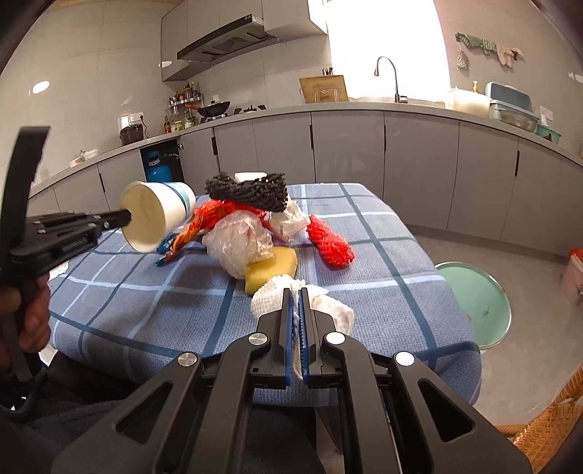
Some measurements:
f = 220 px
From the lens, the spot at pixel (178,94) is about 74.3 inches away.
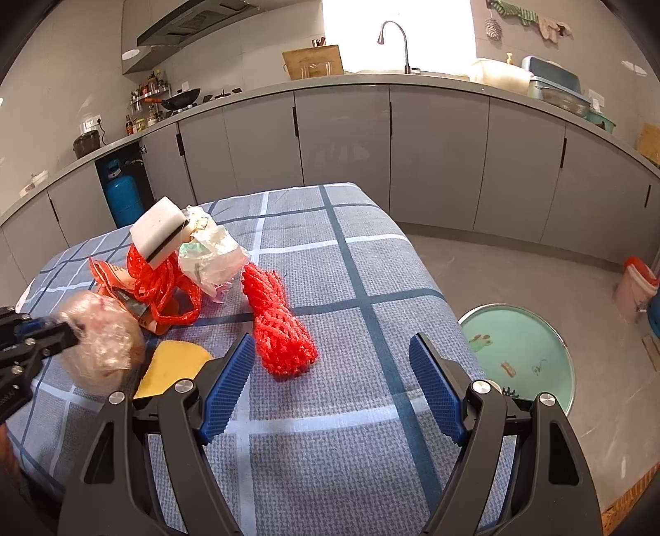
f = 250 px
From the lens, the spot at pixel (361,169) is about 43.0 inches away.
